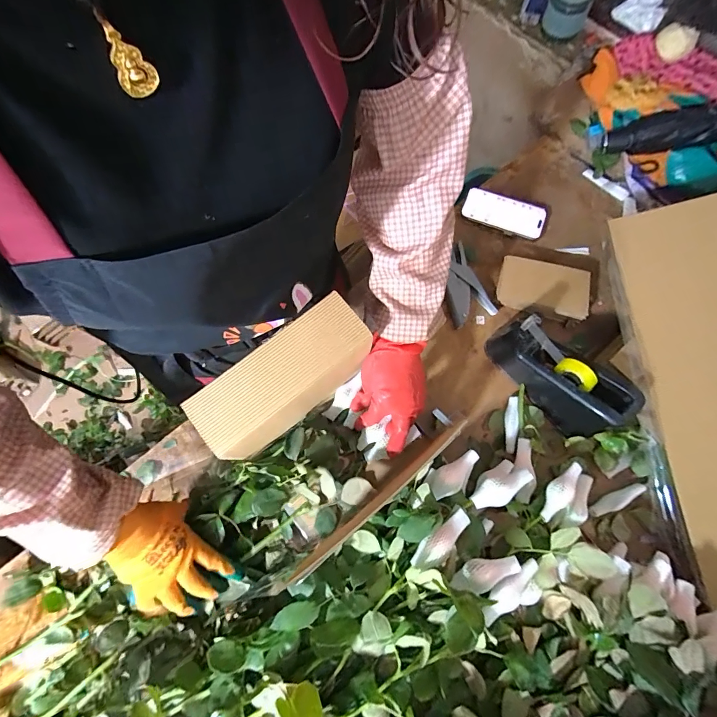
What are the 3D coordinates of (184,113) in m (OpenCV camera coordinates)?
(-0.089, -0.125, 0.187)

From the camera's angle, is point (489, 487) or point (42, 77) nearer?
point (42, 77)

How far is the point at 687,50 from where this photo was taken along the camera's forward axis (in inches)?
23.75

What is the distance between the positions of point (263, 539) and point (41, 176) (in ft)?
1.561

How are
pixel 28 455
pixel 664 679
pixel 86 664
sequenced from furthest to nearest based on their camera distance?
pixel 86 664 > pixel 664 679 > pixel 28 455

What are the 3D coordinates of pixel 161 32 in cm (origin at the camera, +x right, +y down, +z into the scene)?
(-8.8, -14.6, 16.4)

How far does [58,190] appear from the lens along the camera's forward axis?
6.75 inches

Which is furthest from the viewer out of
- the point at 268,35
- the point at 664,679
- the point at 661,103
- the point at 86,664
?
the point at 661,103

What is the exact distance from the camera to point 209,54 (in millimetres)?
179

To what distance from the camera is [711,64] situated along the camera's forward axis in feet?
2.013

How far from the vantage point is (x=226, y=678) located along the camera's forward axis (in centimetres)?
39.4

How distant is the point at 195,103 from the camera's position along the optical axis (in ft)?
0.615

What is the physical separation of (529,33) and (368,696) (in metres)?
1.111

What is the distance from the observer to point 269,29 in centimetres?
18.8

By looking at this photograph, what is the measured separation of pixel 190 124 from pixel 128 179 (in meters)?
0.043

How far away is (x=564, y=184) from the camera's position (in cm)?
69.2

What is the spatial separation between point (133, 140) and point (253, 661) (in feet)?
1.569

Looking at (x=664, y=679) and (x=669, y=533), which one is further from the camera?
(x=669, y=533)

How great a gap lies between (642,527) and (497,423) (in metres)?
0.245

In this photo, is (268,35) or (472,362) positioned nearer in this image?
(268,35)

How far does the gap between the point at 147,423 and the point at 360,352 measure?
1.225 meters

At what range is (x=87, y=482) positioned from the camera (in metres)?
0.387

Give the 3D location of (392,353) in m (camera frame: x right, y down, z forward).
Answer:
(0.042, -0.006, 0.454)
